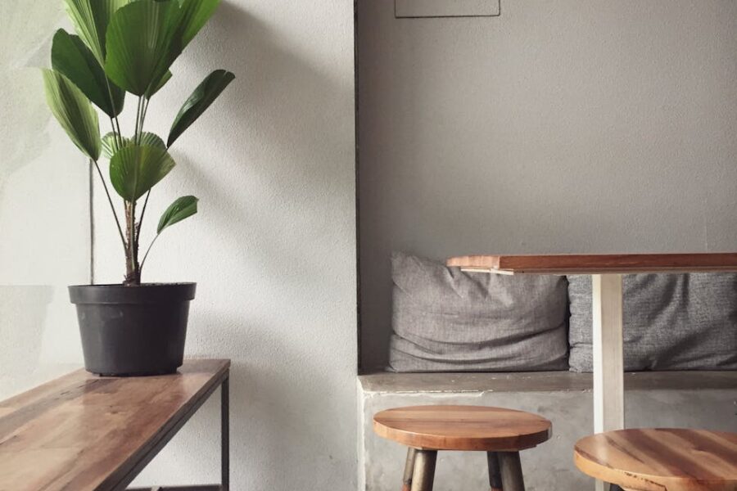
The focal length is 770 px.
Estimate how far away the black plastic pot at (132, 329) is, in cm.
210.9
